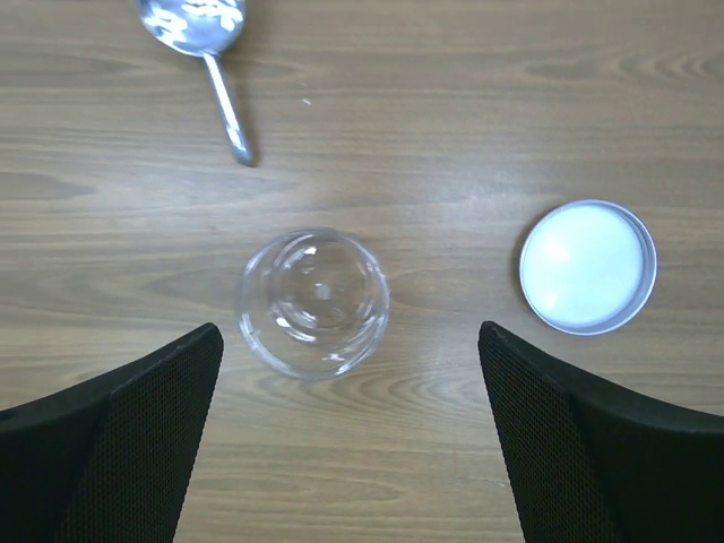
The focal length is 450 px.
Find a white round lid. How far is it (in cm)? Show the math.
Position in the image: (589, 255)
Endpoints: (520, 267), (655, 267)
Size in pixels = 655 - 520 = 135 px
Real size ≈ 8.6 cm
Depth = focal length · real size / size in pixels = 450 · 8.6 / 135 = 28.7 cm
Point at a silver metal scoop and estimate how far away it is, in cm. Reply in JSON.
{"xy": [197, 27], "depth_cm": 25.2}
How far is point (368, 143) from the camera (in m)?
0.287
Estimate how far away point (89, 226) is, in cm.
29.7
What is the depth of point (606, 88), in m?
0.280
